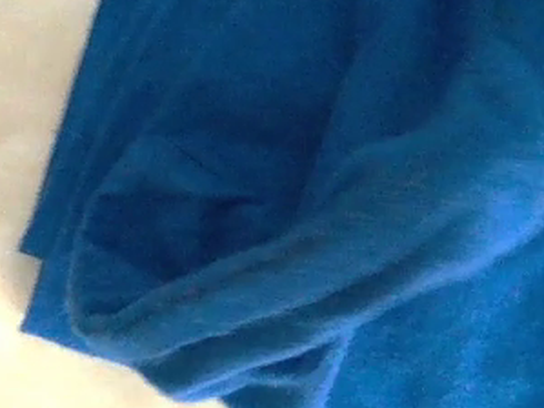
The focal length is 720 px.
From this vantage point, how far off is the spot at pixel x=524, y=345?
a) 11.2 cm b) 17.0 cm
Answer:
b)
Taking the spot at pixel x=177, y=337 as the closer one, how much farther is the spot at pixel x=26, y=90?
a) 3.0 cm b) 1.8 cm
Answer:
a)
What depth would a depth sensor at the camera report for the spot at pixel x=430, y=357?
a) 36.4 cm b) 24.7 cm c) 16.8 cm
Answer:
c)
